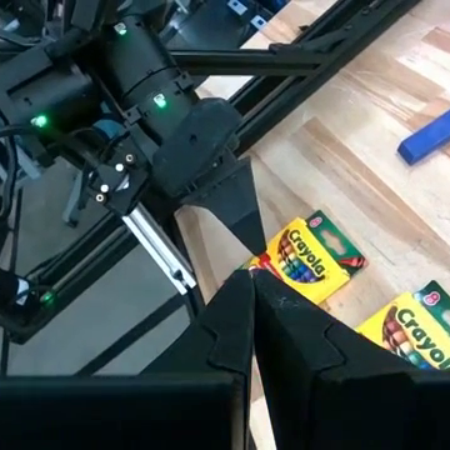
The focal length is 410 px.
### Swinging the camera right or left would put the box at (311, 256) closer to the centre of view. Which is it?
right

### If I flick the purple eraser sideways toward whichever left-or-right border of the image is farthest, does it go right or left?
left

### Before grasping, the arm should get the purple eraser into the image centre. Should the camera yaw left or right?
right

